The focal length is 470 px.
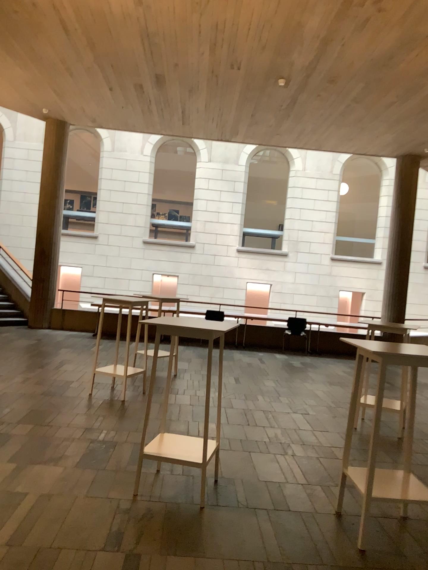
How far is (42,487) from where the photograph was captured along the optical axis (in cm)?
315

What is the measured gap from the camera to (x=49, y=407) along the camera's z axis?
15.7 feet

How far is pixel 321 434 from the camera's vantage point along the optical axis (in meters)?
4.73

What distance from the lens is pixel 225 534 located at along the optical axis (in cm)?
279

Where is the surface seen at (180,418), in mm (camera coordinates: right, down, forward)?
(-352, 1388, 4859)

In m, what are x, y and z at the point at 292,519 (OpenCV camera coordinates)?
(0.49, 1.51, 3.03)

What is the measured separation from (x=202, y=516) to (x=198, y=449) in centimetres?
48

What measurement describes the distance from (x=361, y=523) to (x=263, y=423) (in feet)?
7.41

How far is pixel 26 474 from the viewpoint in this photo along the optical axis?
333cm

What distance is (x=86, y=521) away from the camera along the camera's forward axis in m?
2.78

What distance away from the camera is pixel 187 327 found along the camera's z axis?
3.27 meters

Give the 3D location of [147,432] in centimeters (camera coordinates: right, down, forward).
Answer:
(-63, 138, 441)

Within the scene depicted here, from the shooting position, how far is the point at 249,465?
384 centimetres

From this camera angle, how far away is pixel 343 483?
329 centimetres
